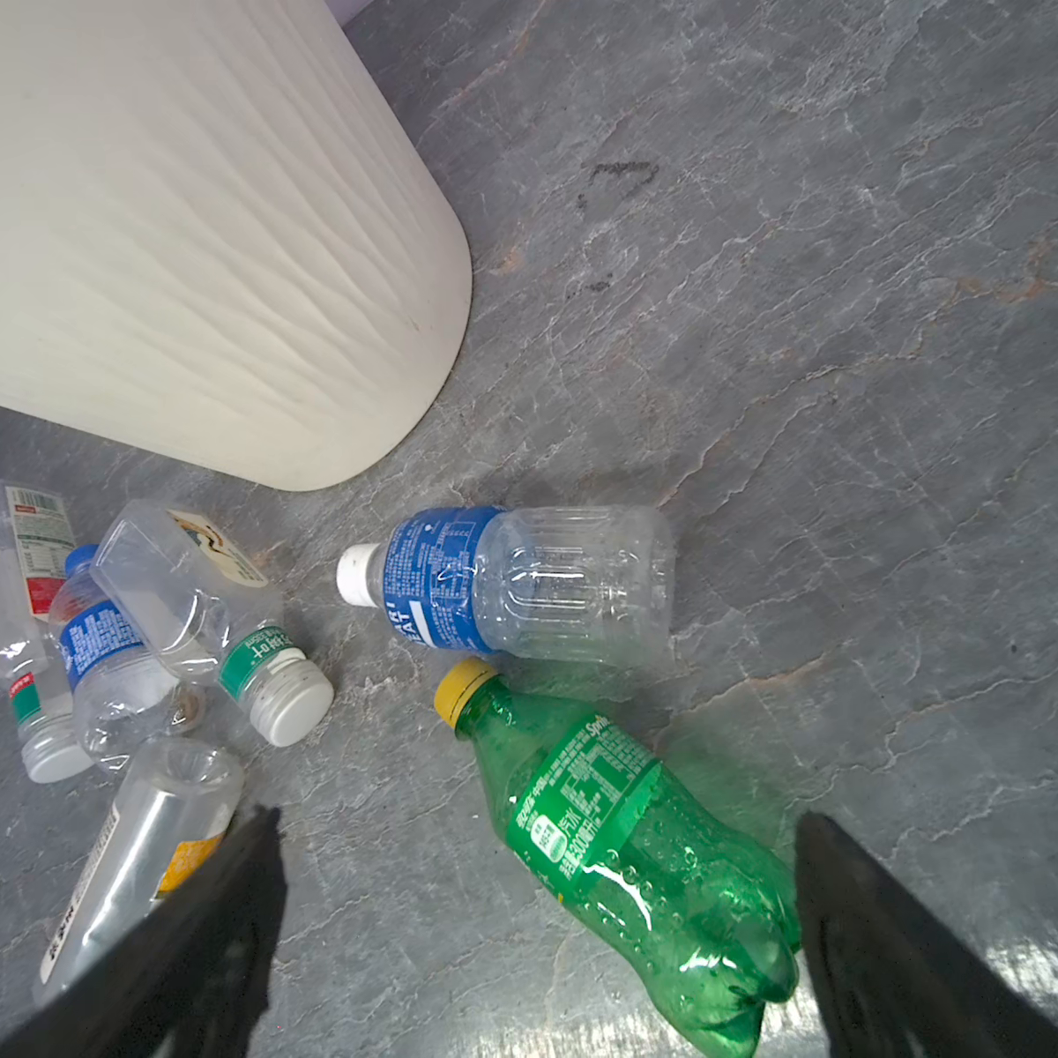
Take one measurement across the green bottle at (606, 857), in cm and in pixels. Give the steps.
Physical span ~ 5.8 cm
Edges: (560, 900), (684, 786)
Span in the image = sqrt((684 - 560)**2 + (900 - 786)**2) = 168 px
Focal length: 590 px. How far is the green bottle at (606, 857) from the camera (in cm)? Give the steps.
Distance = focal length * physical span / span in the image = 590 * 5.8 / 168 = 20.4 cm
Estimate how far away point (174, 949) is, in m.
0.067
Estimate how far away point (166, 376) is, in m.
0.245
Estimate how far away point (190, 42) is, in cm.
18.9
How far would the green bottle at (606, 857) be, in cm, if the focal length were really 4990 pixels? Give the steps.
Distance = focal length * physical span / span in the image = 4990 * 5.8 / 168 = 172.3 cm
